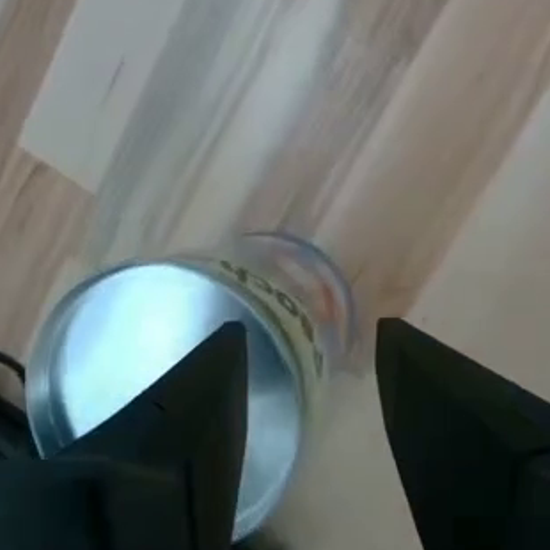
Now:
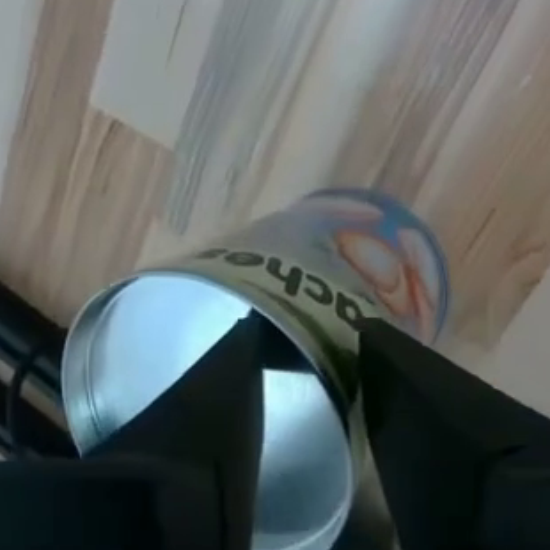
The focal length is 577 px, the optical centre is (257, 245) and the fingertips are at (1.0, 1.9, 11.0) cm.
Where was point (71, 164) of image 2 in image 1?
out of view
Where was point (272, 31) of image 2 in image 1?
[196, 97]
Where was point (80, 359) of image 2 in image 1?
[43, 359]
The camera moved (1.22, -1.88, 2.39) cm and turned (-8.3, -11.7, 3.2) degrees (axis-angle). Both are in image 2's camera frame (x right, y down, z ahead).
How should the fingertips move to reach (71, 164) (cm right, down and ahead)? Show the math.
In image 1: out of view, so can't triangulate
Estimated depth ≈ 24.3 cm
Right of the camera = (x − centre x) × depth ÷ focal length = (71 − 257) × 24.3 ÷ 577 = -7.8 cm
Down from the camera = (y − centre y) × depth ÷ focal length = (164 − 245) × 24.3 ÷ 577 = -3.4 cm
From the fingertips = (right, down, depth) − fingertips = (-7.8, -3.4, 24.3) − (1.0, 1.9, 11.0) = (-8.8, -5.3, 13.3) cm
Would the fingertips close on that exact spot? no
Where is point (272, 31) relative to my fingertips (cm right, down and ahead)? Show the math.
In image 1: (196, 97)
Lens distortion: small
Without the rotation = (196, 97) rotated by (8.3, 11.7, -3.2) degrees = (303, 5)
Parallax in x = 303 − 272 = 31 px
Pixels from centre = 303 − 257 = 46 px
Depth = (focal length × move right − pixels from centre × move ahead) ÷ parallax = (577 × 1.22 − 46 × 2.39) ÷ 31 = (703.94 − 109.94) ÷ 31 = 594 ÷ 31 = 19.2 cm
Right of the camera = (x − centre x) × depth ÷ focal length = (272 − 257) × 19.2 ÷ 577 = 0.5 cm
Down from the camera = (y − centre y) × depth ÷ focal length = (31 − 245) × 19.2 ÷ 577 = -7.1 cm
From the fingertips = (right, down, depth) − fingertips = (0.5, -7.1, 19.2) − (1.0, 1.9, 11.0) = (-0.5, -9.0, 8.2) cm
Would the fingertips close on that exact spot? no
